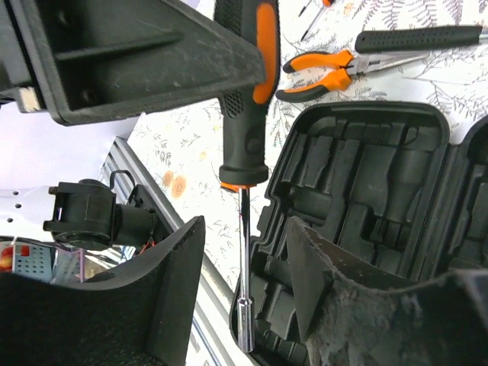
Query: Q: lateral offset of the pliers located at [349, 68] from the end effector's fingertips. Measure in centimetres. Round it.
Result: 10 centimetres right
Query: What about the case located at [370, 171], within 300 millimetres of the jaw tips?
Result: Yes
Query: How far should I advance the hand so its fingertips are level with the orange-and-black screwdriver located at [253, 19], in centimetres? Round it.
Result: 4 centimetres
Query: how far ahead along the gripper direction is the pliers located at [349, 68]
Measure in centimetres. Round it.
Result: 20 centimetres
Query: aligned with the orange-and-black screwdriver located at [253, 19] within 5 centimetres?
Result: No
